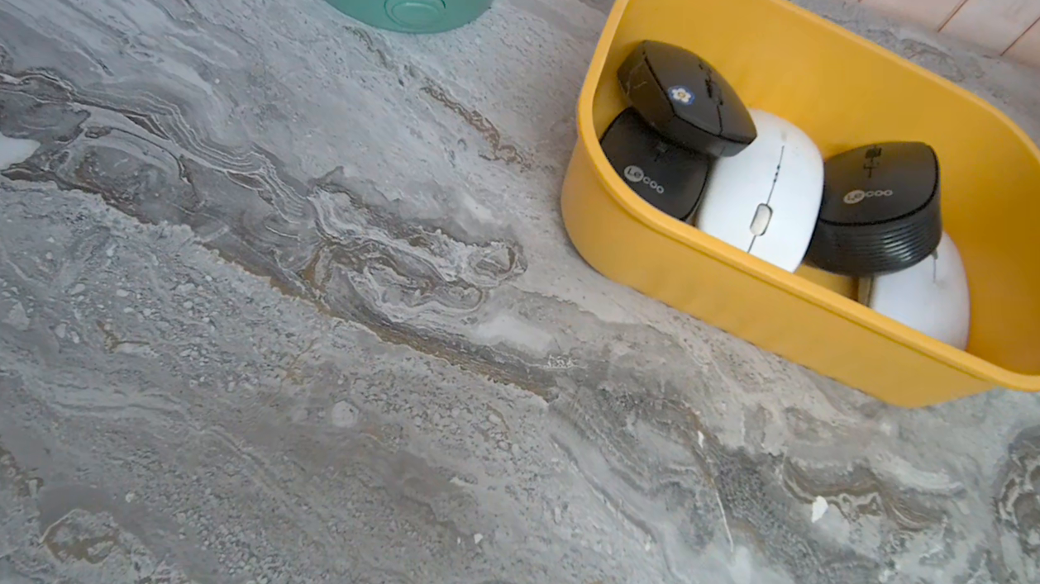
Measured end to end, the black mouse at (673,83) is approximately 7.1 centimeters.
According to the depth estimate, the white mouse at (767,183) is 27.6 centimeters from the camera.
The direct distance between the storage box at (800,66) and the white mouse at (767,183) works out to 7.9 centimeters.
